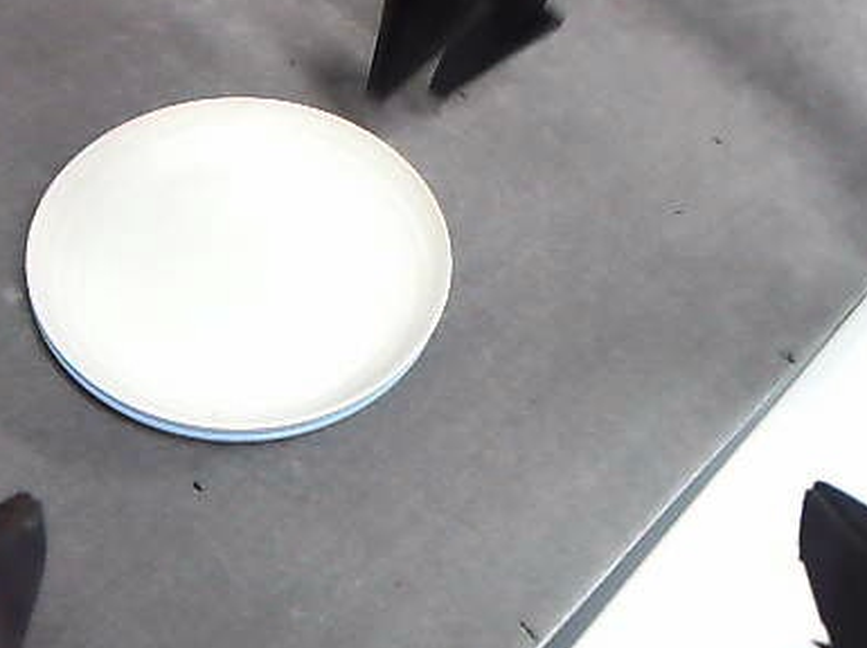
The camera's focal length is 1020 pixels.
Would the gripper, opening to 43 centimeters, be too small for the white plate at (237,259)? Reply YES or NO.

NO

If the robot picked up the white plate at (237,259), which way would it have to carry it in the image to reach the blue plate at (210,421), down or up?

down

